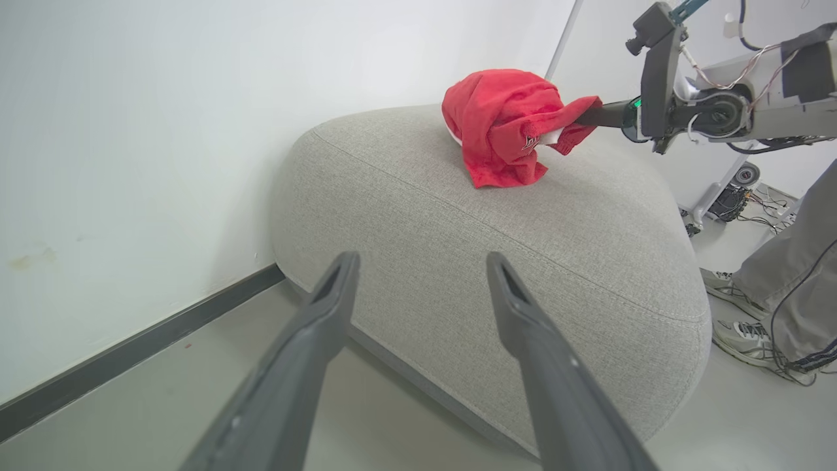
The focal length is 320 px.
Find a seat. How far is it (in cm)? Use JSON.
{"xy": [588, 229], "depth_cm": 32.9}
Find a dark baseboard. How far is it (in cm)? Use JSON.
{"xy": [131, 354], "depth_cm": 40.1}
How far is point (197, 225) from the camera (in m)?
0.402
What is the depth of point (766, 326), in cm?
77.6
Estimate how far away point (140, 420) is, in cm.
36.5
